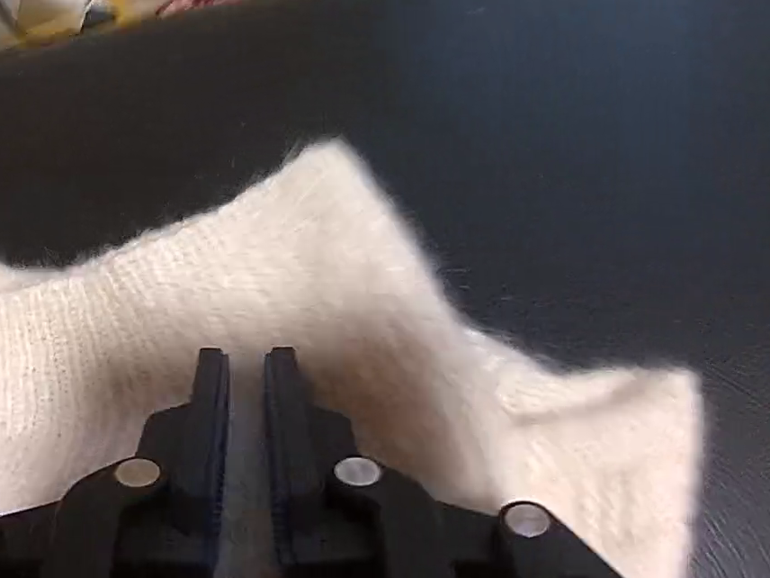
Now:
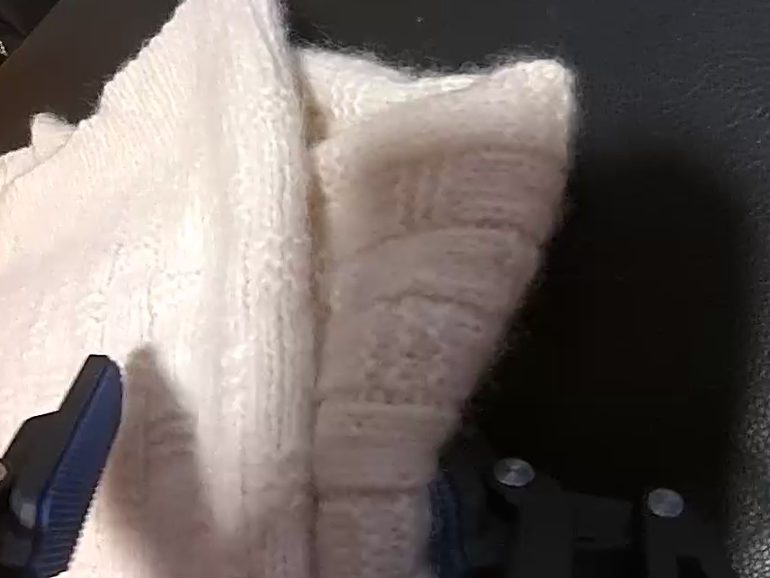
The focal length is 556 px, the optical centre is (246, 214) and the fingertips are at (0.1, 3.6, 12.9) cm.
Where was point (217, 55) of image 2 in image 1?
[357, 285]
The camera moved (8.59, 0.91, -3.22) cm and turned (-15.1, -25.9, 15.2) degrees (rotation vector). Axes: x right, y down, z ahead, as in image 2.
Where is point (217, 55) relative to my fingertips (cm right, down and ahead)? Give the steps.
In image 1: (357, 285)
Lens distortion: small
With the camera's turn undone = (357, 285) rotated by (15.1, 25.9, -15.2) degrees = (667, 57)
Parallax in x = 667 − 217 = 450 px
Pixels from centre = 667 − 246 = 421 px
Depth = (focal length × move right − pixels from centre × move ahead) ÷ parallax = (556 × 8.59 − 421 × (-3.22)) ÷ 450 = (4776.04 − (-1355.62)) ÷ 450 = 6131.66 ÷ 450 = 13.6 cm
Right of the camera = (x − centre x) × depth ÷ focal length = (217 − 246) × 13.6 ÷ 556 = -0.7 cm
Down from the camera = (y − centre y) × depth ÷ focal length = (55 − 214) × 13.6 ÷ 556 = -3.9 cm
From the fingertips = (right, down, depth) − fingertips = (-0.7, -3.9, 13.6) − (0.1, 3.6, 12.9) = (-0.8, -7.5, 0.7) cm
Between the fingers? no
